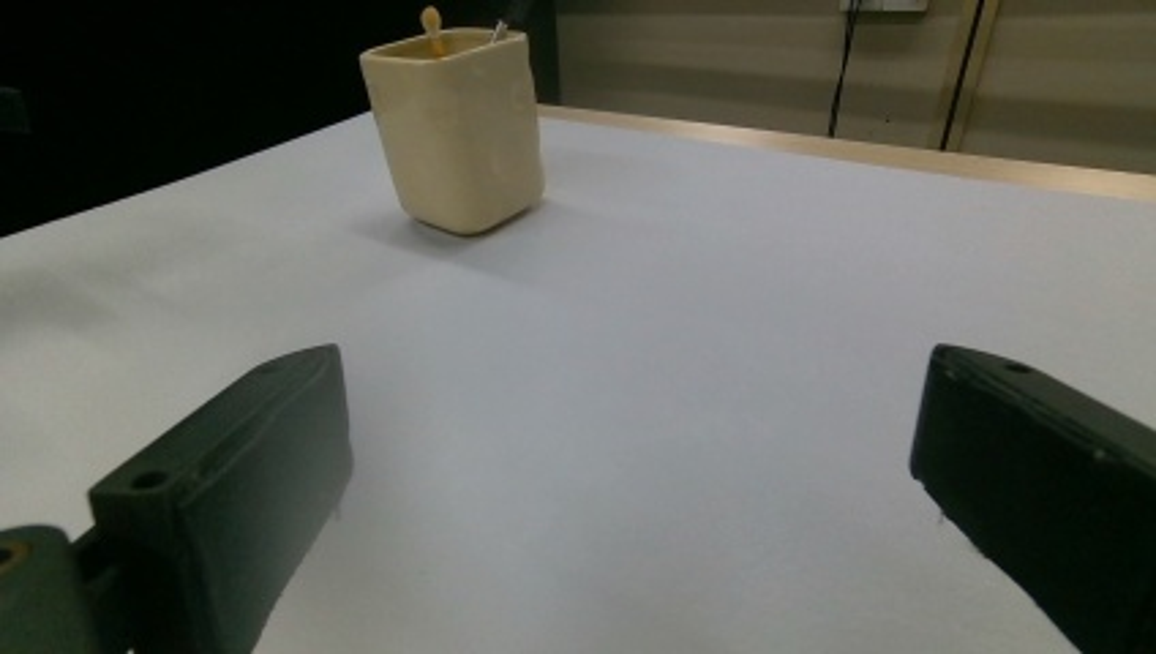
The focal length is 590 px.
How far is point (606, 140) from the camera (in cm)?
51.2
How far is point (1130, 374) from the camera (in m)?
0.23
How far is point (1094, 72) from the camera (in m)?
1.11
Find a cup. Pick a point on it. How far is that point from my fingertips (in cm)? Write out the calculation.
Where the fingertips would meet: at (623, 360), depth ~ 11.2 cm
Cup: at (456, 104), depth ~ 33.2 cm
Forward = object depth - fingertip depth = 33.2 - 11.2 = 22.0 cm
Right of the fingertips ~ -7.6 cm
Down from the fingertips ~ -13.1 cm
Distance = sqrt(forward**2 + right**2 + down**2) = sqrt(22.0**2 + (-7.6)**2 + (-13.1)**2) = 26.7 cm
